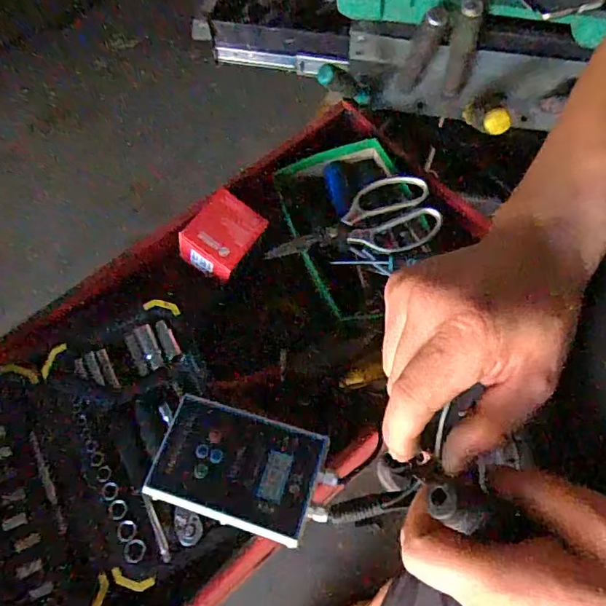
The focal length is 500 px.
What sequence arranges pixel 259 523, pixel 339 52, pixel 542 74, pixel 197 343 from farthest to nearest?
pixel 339 52 → pixel 542 74 → pixel 197 343 → pixel 259 523

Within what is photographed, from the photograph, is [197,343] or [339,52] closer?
[197,343]

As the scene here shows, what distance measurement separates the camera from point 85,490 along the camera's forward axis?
480 mm

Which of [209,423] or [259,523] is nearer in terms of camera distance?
[259,523]

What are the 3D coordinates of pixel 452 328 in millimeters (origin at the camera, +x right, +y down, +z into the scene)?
(66, 11, 221)

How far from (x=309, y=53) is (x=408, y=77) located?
0.202 m

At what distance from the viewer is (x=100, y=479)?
482 mm

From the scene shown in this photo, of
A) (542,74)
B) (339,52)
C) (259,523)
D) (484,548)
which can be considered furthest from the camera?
(339,52)

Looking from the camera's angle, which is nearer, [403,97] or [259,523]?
[259,523]

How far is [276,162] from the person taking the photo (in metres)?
0.625

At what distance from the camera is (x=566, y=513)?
208mm

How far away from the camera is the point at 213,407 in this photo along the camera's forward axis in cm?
46.8

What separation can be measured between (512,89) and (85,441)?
651mm

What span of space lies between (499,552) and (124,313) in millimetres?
448

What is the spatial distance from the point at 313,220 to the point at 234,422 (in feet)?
0.862

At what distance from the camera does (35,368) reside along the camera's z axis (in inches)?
20.42

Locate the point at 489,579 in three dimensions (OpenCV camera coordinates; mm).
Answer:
(74, 109, 198)

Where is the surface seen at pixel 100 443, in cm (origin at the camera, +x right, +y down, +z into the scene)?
(-20.0, 13.8, 49.3)

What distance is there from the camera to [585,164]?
263 millimetres

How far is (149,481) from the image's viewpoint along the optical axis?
43.7 centimetres

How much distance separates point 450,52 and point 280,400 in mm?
476

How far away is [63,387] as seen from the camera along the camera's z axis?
513mm

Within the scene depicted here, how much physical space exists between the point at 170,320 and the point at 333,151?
0.292 meters
